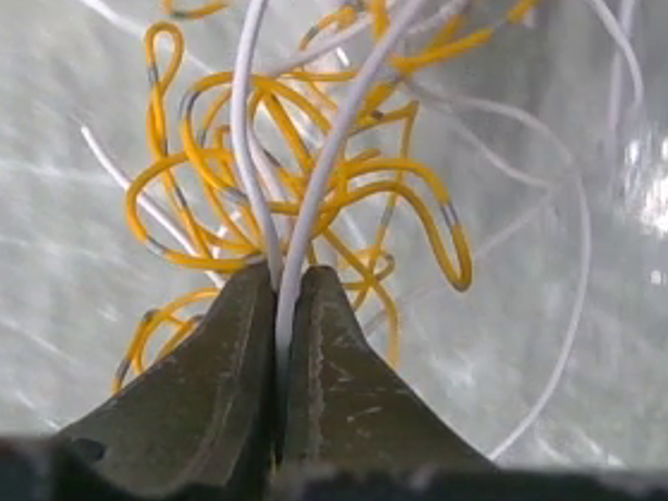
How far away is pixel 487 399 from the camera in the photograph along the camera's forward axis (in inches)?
9.83

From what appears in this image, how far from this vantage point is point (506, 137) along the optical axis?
21.5 cm

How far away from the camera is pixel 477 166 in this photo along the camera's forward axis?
220mm

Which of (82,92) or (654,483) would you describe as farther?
(82,92)

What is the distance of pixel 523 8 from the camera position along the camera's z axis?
0.200 metres

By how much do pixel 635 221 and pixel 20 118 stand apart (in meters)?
0.157

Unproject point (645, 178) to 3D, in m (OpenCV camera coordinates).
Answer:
(0.071, -0.016, 0.212)

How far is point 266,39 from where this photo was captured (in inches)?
8.55

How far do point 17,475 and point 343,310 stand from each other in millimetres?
88

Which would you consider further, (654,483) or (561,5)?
(561,5)

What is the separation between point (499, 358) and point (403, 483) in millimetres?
213

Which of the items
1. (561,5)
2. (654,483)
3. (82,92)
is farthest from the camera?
(82,92)

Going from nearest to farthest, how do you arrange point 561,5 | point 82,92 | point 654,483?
1. point 654,483
2. point 561,5
3. point 82,92

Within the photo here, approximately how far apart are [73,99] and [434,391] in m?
0.121

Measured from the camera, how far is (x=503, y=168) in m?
0.219

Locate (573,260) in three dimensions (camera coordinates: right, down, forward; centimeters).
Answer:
(5.7, 0.2, 22.6)

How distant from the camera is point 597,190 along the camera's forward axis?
0.216 metres

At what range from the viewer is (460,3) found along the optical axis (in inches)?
7.82

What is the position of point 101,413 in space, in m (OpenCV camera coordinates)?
(-0.022, 0.015, 0.088)

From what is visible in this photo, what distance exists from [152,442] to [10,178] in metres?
0.190

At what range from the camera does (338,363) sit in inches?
4.02
